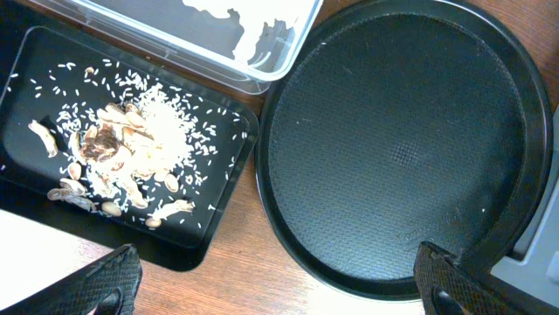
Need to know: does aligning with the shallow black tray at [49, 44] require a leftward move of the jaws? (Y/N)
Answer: Y
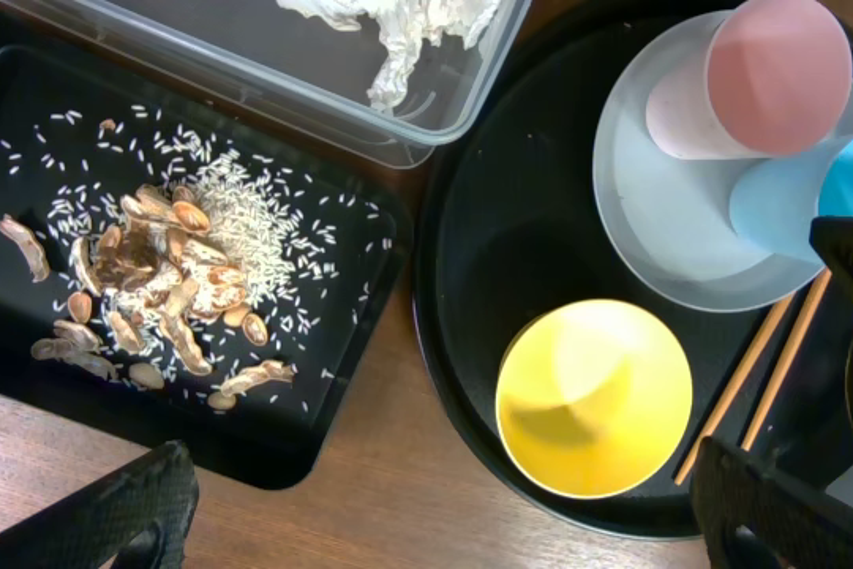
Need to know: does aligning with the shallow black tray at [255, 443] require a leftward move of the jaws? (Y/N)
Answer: Y
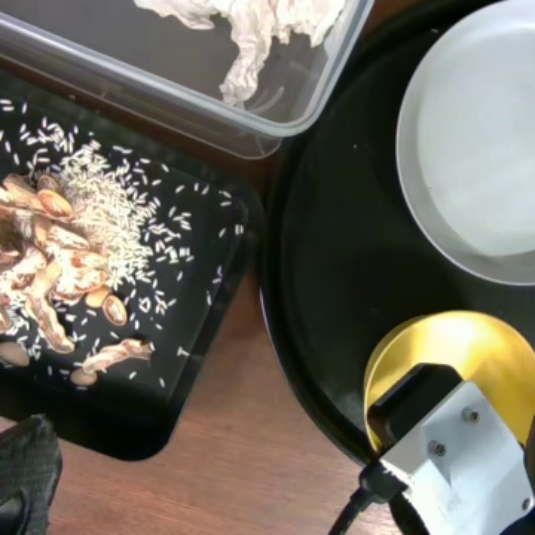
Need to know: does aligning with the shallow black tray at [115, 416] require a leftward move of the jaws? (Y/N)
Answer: Y
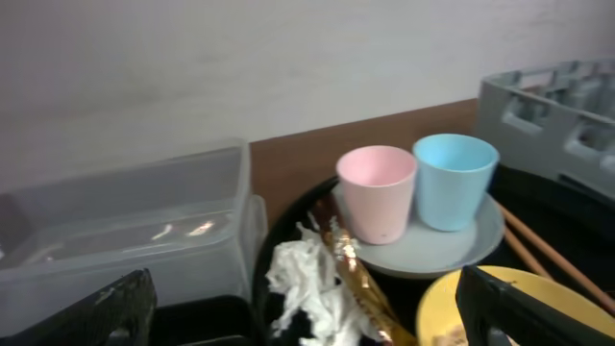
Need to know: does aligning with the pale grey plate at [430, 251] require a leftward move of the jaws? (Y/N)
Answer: N
